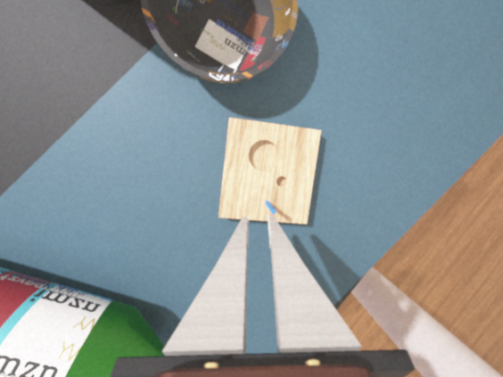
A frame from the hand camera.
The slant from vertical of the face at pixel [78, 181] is 90 deg.
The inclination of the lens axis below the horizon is 77 deg.
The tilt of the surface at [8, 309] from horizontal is 65 deg.
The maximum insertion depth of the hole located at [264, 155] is 0.7 cm.
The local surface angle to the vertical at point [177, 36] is 43 deg.
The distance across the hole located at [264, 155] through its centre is 2.7 cm.
